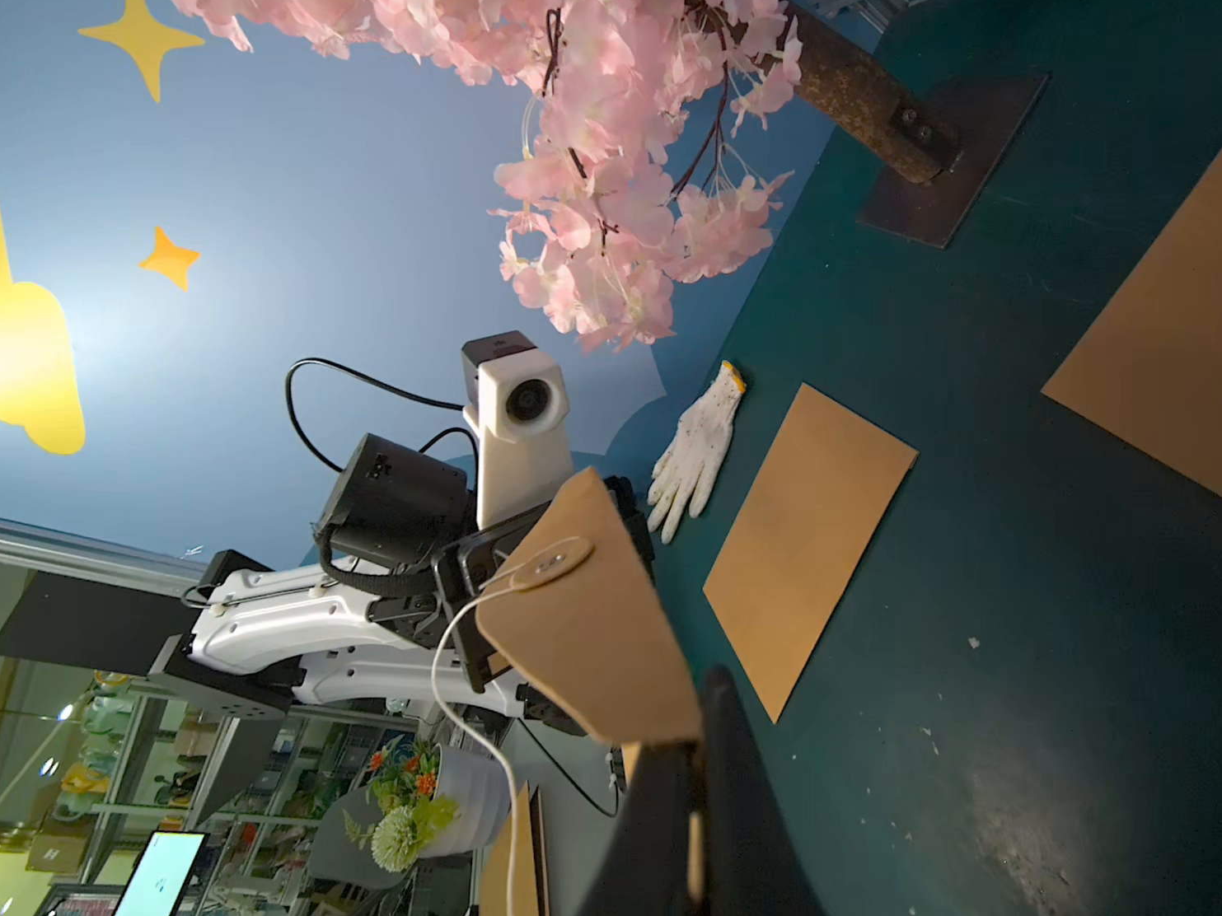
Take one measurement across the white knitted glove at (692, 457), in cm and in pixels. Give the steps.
True span ≈ 22.1 cm
Opposite edges: (660, 526), (734, 368)
Apparent span = √((734 - 660)² + (526 - 368)²) = 174 px
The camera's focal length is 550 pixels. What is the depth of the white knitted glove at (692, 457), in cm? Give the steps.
Depth = focal length × true span / apparent span = 550 × 22.1 / 174 = 69.9 cm
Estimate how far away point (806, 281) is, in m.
0.647
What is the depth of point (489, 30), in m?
0.330
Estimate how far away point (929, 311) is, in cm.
46.3
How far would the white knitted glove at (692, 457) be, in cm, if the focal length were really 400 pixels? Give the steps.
Depth = focal length × true span / apparent span = 400 × 22.1 / 174 = 50.8 cm
